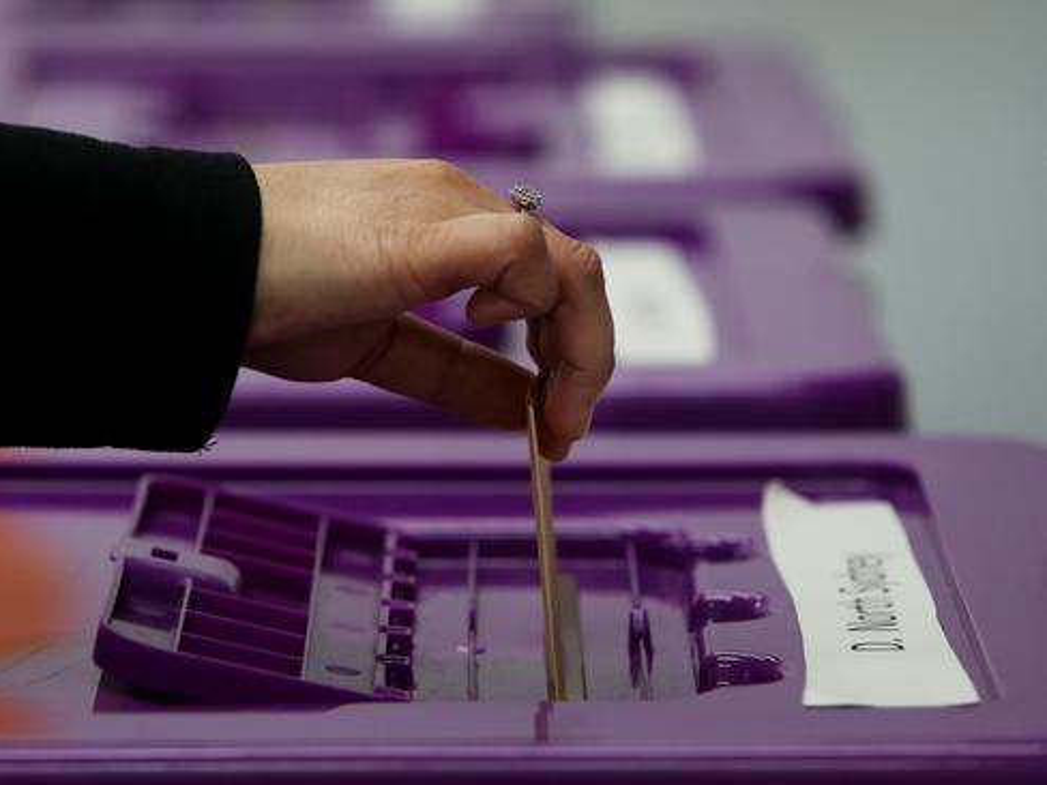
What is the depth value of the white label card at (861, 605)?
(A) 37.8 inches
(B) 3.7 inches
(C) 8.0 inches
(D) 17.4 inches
A
